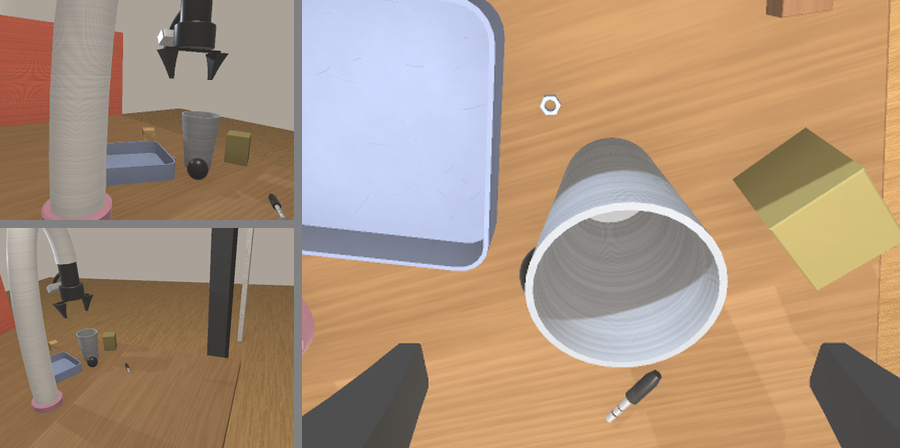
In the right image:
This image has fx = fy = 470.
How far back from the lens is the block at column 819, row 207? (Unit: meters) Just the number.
0.223
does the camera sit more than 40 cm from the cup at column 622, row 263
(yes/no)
No
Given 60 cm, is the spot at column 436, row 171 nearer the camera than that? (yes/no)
Yes
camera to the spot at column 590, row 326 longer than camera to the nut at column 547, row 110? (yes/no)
No
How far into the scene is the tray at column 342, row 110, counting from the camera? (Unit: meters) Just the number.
0.253
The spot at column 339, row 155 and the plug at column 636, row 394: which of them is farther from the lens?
plug at column 636, row 394
